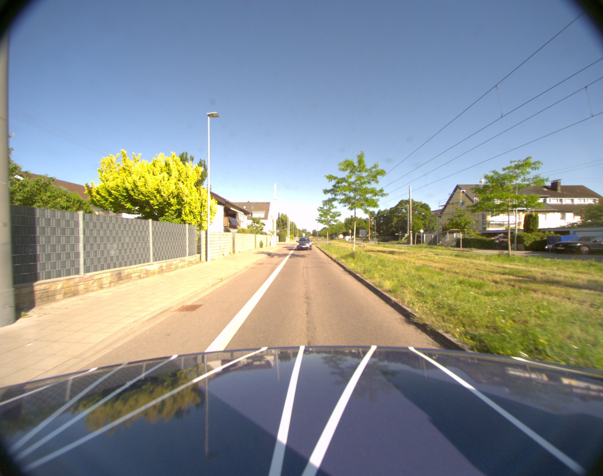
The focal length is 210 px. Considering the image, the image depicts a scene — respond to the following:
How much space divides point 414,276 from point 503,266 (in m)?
7.11

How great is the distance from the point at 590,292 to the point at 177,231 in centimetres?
1435

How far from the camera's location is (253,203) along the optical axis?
69.6 m

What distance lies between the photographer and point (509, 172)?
1237 cm

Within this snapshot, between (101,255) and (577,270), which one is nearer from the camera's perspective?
(101,255)

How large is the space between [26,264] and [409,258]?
57.4 ft

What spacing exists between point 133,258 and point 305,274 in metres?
6.52

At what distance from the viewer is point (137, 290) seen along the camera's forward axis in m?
6.47

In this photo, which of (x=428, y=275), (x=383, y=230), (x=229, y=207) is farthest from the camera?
(x=383, y=230)

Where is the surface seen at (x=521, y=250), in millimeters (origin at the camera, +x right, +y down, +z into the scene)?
(23442, 1102, 22705)

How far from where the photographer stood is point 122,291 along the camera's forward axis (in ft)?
20.8

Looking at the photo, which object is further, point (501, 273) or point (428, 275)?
point (501, 273)

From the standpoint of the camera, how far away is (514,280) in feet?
24.8

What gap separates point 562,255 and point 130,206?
111 ft

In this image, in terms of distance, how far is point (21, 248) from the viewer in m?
4.39

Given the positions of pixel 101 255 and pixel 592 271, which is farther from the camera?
pixel 592 271

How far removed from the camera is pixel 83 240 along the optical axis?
559 cm

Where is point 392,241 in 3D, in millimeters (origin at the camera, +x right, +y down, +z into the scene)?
(26884, 278, 63108)

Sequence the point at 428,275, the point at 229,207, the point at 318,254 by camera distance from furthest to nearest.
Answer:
the point at 229,207, the point at 318,254, the point at 428,275

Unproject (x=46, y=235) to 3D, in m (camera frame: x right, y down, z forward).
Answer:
(-5.79, -0.12, 4.79)

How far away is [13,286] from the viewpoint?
3.94 meters

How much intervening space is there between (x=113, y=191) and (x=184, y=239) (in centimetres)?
510

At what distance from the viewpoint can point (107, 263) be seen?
6289mm
